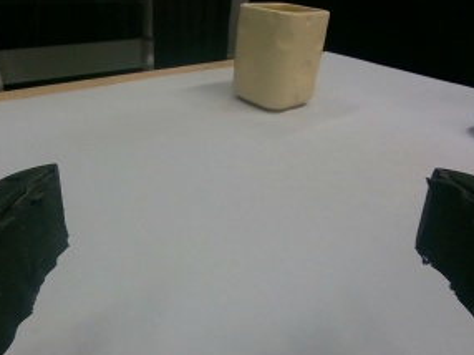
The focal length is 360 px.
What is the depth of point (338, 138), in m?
0.377
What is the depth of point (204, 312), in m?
0.180
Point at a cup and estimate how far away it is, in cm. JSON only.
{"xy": [280, 29], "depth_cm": 38.2}
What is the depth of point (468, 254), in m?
0.075
